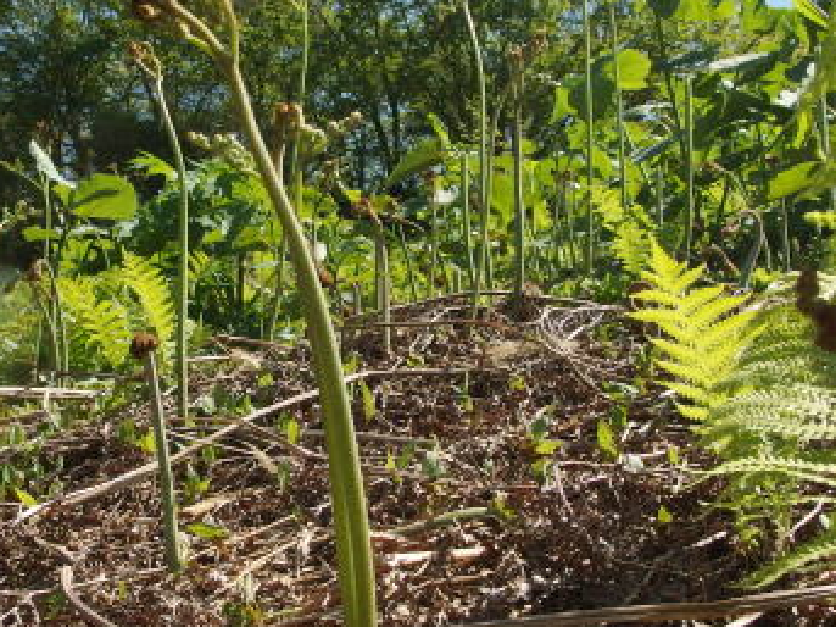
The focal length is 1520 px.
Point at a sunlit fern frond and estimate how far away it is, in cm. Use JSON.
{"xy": [693, 330], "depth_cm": 132.3}
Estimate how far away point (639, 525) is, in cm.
137.3
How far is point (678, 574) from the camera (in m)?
1.292
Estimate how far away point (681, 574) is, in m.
1.288
